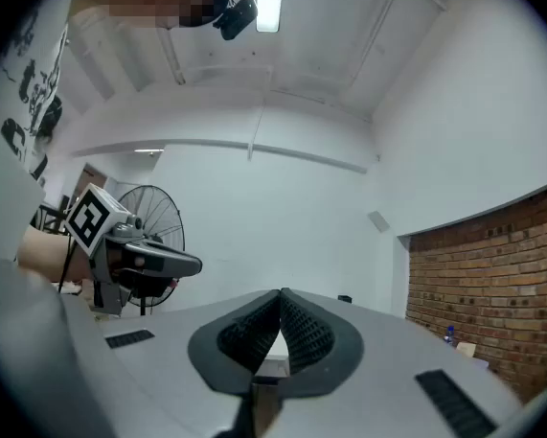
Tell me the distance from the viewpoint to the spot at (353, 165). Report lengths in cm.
142.1 centimetres or so.
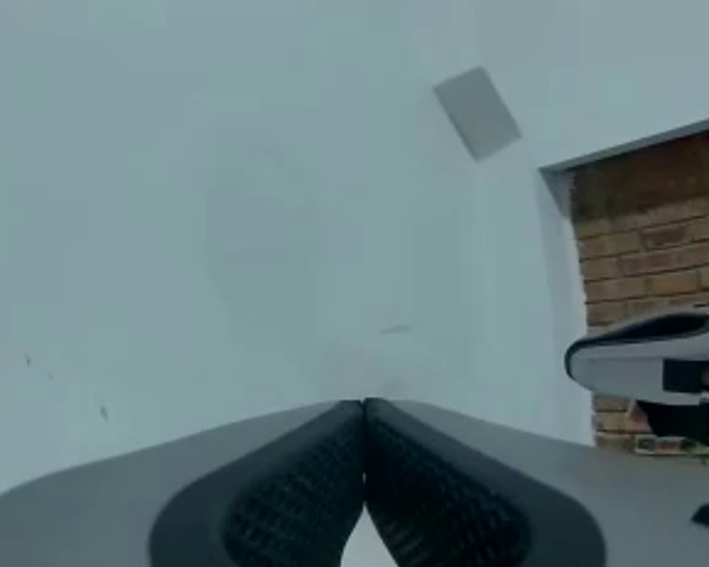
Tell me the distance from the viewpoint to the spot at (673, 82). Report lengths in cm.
61.6 centimetres or so.
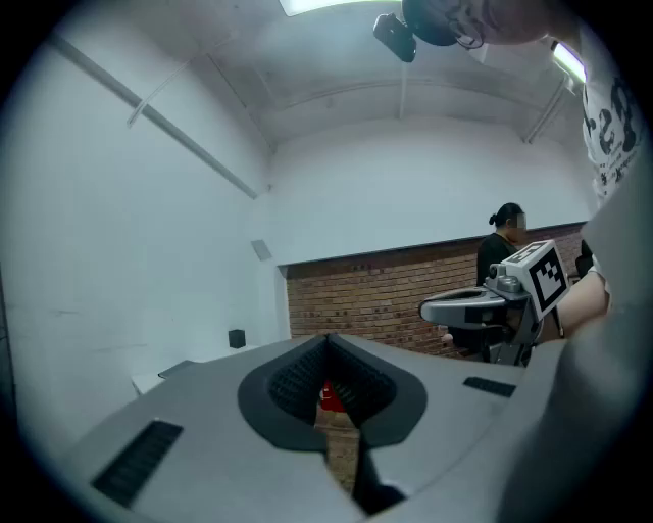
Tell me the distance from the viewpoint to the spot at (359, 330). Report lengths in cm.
146.1 centimetres or so.
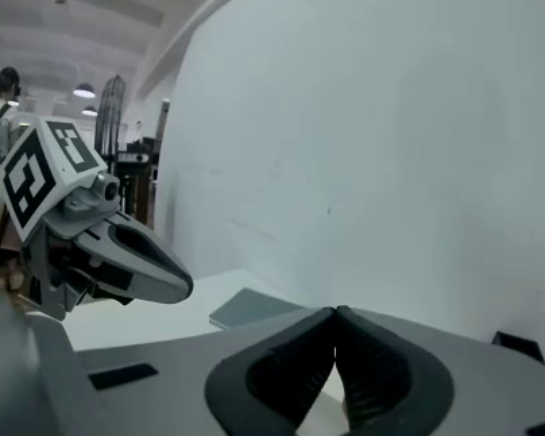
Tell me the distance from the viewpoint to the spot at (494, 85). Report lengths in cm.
18.5 centimetres or so.
